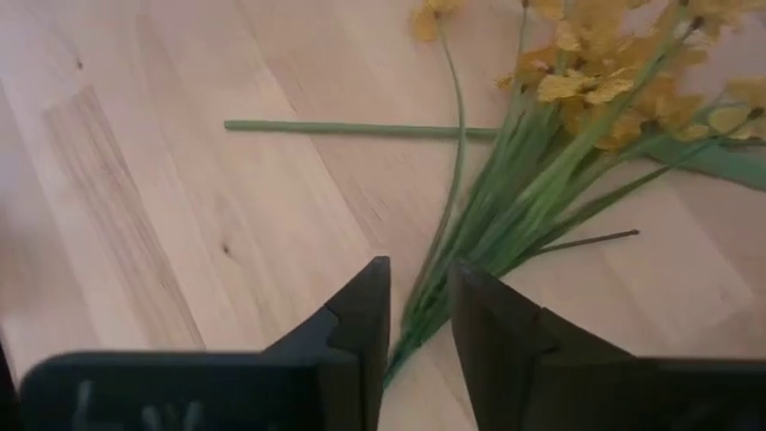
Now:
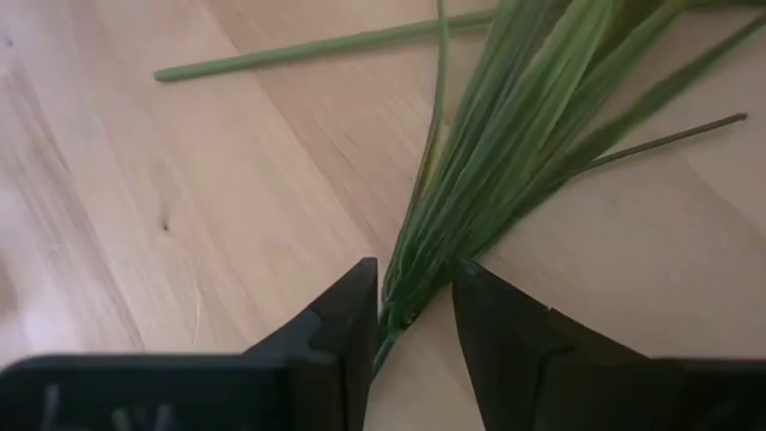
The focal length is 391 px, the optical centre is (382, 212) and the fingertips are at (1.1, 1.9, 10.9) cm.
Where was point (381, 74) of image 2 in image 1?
[409, 158]
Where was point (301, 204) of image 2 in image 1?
[341, 247]
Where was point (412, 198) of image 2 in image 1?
[428, 255]
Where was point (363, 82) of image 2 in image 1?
[396, 161]
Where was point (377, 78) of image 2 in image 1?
[407, 160]
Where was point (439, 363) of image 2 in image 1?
[442, 382]
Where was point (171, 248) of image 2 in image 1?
[231, 267]
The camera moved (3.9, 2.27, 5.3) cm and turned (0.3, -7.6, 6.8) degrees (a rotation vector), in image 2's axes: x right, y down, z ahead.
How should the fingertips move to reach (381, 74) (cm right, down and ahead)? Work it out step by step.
Match in image 1: (409, 158)
Lens distortion: small
With the camera's turn undone = (409, 158) rotated by (-0.3, 7.6, -6.8) degrees = (455, 153)
Parallax in y = 153 - 74 = 79 px
Pixels from centre = 153 - 212 = -59 px
Depth = (focal length · move down - pixels from centre · move ahead) / parallax = (391 · 2.27 - (-59) · 5.3) / 79 = (887.57 - (-312.7)) / 79 = 1200.27 / 79 = 15.2 cm
Right of the camera = (x - centre x) · depth / focal length = (381 - 382) · 15.2 / 391 = 0.0 cm
Down from the camera = (y - centre y) · depth / focal length = (74 - 212) · 15.2 / 391 = -5.4 cm
Offset = (right, down, depth) - fingertips = (0.0, -5.4, 15.2) - (1.1, 1.9, 10.9) = (-1.1, -7.3, 4.3) cm
Between the fingers? no
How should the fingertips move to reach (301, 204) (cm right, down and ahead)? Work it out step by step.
Match in image 1: (341, 247)
Lens distortion: small
With the camera's turn undone = (341, 247) rotated by (-0.3, 7.6, -6.8) degrees = (397, 250)
Parallax in x = 397 - 301 = 96 px
Pixels from centre = 397 - 382 = 15 px
Depth = (focal length · move right - pixels from centre · move ahead) / parallax = (391 · 3.9 - 15 · 5.3) / 96 = (1524.9 - 79.5) / 96 = 1445.4 / 96 = 15.1 cm
Right of the camera = (x - centre x) · depth / focal length = (301 - 382) · 15.1 / 391 = -3.1 cm
Down from the camera = (y - centre y) · depth / focal length = (204 - 212) · 15.1 / 391 = -0.3 cm
Offset = (right, down, depth) - fingertips = (-3.1, -0.3, 15.1) - (1.1, 1.9, 10.9) = (-4.2, -2.2, 4.2) cm
Between the fingers? no
